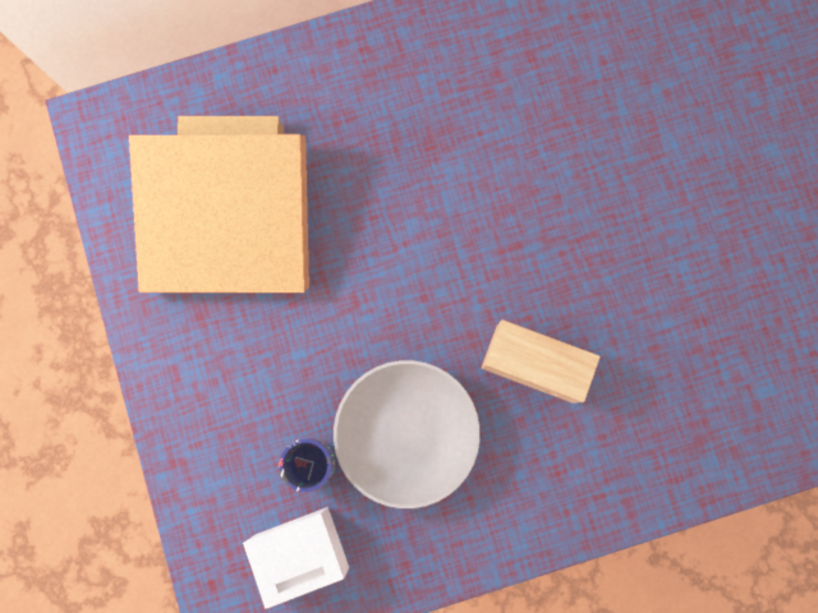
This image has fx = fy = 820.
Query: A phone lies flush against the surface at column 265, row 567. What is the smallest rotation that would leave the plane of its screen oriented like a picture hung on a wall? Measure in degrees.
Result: 90°.
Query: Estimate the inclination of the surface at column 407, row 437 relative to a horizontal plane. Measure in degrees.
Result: 0°.
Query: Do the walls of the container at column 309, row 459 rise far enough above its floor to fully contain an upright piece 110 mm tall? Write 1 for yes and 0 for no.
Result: 0
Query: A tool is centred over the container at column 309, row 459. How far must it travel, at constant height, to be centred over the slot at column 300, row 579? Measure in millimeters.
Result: 103 mm.
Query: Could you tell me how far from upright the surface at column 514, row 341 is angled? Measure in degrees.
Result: 90°.
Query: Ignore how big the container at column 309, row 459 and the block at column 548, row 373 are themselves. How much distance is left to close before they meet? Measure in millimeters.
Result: 167 mm.
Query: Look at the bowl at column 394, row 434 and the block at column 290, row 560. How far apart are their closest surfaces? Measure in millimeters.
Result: 37 mm.
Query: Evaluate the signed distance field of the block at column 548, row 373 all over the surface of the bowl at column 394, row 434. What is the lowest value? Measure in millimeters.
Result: 29 mm.
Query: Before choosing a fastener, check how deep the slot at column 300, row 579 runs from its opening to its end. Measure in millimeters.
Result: 10 mm.
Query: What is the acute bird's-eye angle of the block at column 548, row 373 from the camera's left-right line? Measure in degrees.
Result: 21°.
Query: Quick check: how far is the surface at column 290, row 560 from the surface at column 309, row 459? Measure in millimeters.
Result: 102 mm.
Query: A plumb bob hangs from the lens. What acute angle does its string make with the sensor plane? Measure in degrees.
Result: 82°.
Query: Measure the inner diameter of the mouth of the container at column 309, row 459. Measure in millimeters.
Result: 41 mm.
